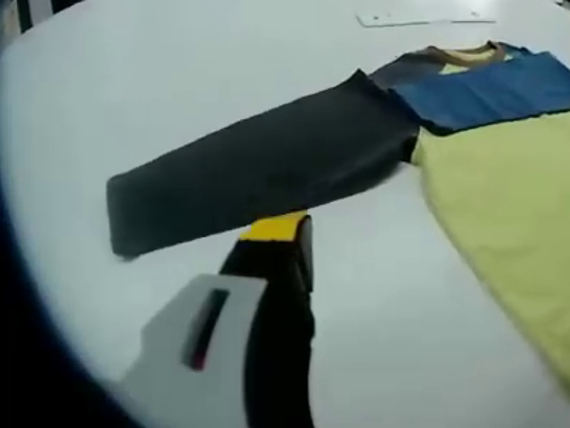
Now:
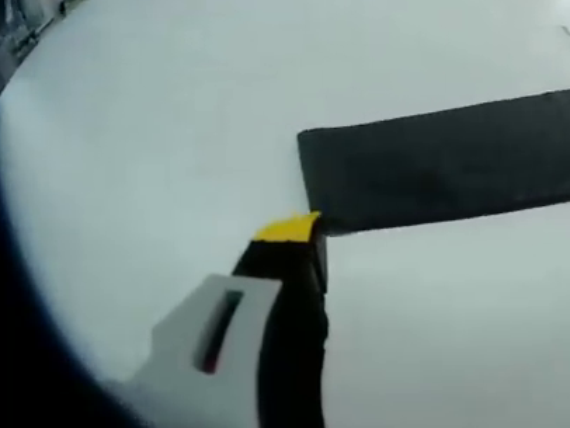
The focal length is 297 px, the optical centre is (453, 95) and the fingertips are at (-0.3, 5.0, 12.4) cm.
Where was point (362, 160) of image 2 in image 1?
[146, 197]
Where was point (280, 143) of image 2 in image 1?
[100, 193]
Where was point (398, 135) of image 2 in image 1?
[173, 168]
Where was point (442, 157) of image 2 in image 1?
[198, 183]
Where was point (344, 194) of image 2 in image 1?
[138, 231]
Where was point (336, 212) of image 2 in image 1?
[131, 245]
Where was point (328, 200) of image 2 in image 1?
[127, 239]
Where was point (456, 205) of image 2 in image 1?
[213, 223]
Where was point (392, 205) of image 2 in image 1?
[169, 233]
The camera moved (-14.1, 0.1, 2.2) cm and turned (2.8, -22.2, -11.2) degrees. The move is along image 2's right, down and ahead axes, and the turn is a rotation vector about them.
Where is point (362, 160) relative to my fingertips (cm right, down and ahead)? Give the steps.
In image 1: (146, 197)
Lens distortion: too large to triangulate
Depth by eye ≈ 20.2 cm
Right of the camera ≈ -6.5 cm
Down from the camera ≈ 4.7 cm
From the fingertips = (right, down, depth) - fingertips = (-6.5, 4.7, 20.2) - (-0.3, 5.0, 12.4) = (-6.2, -0.3, 7.8) cm
Would closing now pinch that exact spot? no
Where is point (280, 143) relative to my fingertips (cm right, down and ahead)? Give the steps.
In image 1: (100, 193)
Lens distortion: too large to triangulate
Depth by eye ≈ 19.9 cm
Right of the camera ≈ -13.4 cm
Down from the camera ≈ 3.7 cm
From the fingertips = (right, down, depth) - fingertips = (-13.4, 3.7, 19.9) - (-0.3, 5.0, 12.4) = (-13.1, -1.3, 7.5) cm
Would closing now pinch that exact spot? no
